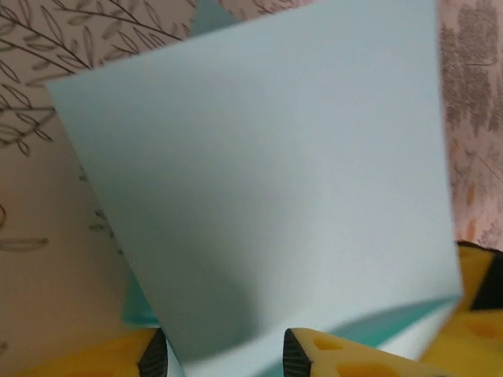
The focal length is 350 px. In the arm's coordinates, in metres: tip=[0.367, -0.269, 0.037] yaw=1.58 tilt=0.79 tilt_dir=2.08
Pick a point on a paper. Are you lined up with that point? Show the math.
Paper: at (278, 202)
Going straight down, the gripper lands at: (195, 328)
Offset right in the image ≈ 0.027 m
Offset up in the image ≈ 0.037 m
Image right, in the arm's axes = (cos(yaw), sin(yaw)) = (cos(1.58), sin(1.58)) = (-0.009, 1.000)
Image up, in the arm's axes = (-sin(yaw), cos(yaw)) = (-1.000, -0.009)
Move = offset right * image right + offset up * image up = 0.027 * (-0.009, 1.000) + 0.037 * (-1.000, -0.009) = (-0.037, 0.027) m
Goal = tip + move = (0.367, -0.269) + (-0.037, 0.027) = (0.330, -0.242) m
Distance to move = sqrt((-0.037)^2 + 0.027^2) = 0.046 m
Lined up (within 0.02 m)? 0.046 >= 0.02, so no
